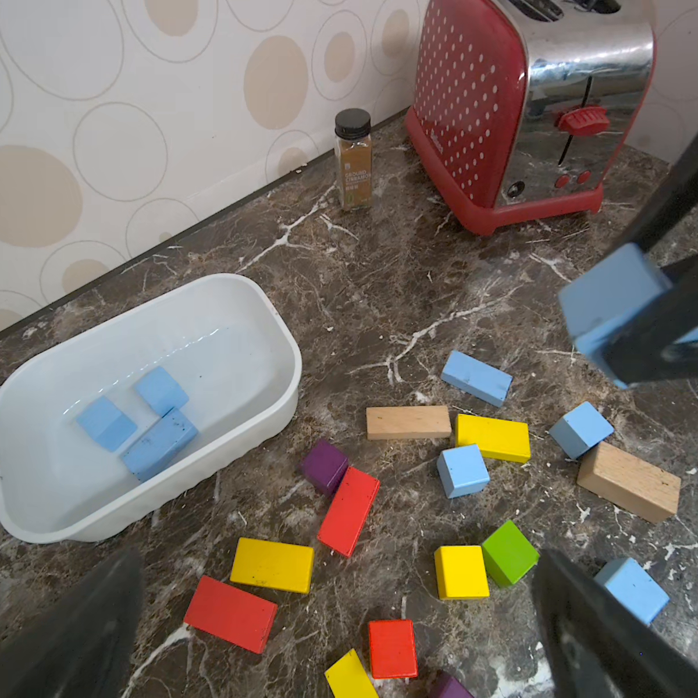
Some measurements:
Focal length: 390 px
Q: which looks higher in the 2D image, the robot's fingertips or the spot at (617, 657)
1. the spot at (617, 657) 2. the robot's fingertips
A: 2
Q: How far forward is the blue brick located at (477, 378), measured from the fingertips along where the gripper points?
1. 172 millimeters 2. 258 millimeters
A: 2
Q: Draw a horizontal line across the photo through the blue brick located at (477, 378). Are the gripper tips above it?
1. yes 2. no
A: 2
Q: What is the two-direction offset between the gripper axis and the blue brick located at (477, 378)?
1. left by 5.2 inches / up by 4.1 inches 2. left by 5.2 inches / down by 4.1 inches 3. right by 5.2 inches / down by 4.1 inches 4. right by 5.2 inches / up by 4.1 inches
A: 3
